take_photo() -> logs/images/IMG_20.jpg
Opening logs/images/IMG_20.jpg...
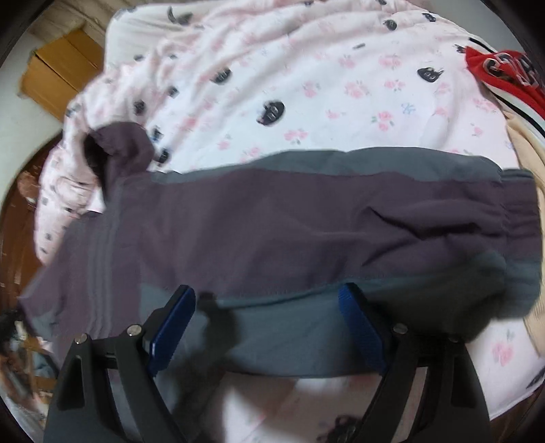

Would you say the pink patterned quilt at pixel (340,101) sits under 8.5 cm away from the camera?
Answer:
no
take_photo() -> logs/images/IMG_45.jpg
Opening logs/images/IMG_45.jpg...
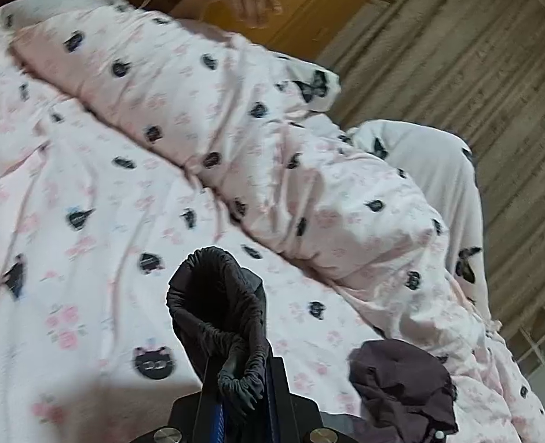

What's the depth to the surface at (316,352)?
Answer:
~40.7 cm
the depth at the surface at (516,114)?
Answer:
~178.6 cm
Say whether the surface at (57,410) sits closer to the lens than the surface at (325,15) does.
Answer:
yes
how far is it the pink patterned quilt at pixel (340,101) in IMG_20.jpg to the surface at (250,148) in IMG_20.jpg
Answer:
~10.1 cm
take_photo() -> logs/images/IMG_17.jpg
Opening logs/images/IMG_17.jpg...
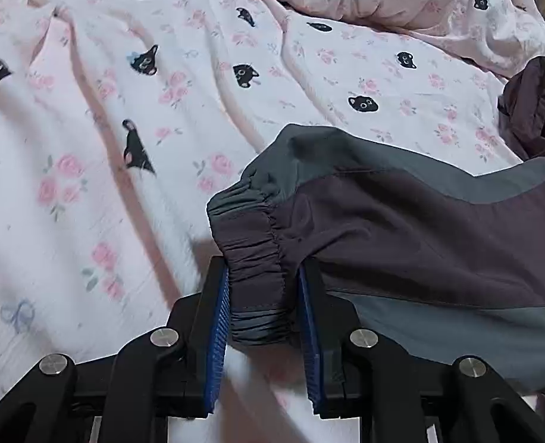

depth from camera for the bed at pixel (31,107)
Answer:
~14.2 cm
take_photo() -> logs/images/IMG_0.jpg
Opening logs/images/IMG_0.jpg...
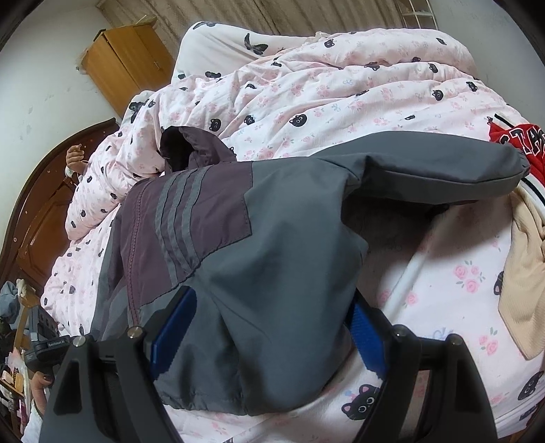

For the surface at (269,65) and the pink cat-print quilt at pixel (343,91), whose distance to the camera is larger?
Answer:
the surface at (269,65)
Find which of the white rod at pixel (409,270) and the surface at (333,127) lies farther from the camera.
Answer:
the surface at (333,127)
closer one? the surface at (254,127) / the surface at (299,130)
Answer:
the surface at (299,130)
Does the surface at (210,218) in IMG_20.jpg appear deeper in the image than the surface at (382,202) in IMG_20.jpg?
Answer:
yes
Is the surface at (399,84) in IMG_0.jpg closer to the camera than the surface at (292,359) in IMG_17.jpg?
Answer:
no
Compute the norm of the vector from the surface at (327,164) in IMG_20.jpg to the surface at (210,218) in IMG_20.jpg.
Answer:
~9.4 cm
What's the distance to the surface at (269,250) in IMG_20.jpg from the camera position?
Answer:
~12.5 cm
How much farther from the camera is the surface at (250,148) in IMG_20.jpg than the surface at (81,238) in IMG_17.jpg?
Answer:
6.8 cm
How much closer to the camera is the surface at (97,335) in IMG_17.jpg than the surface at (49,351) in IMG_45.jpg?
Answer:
6.2 cm
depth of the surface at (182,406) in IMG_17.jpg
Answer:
~7.1 cm
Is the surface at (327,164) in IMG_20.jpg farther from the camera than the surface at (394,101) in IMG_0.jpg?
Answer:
no
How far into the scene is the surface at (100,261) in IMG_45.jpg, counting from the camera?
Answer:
~27.6 cm
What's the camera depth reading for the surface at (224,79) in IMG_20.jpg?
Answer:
~24.5 cm
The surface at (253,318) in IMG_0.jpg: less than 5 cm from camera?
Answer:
no
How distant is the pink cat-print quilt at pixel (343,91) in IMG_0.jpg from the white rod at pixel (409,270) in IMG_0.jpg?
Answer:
~34.5 cm
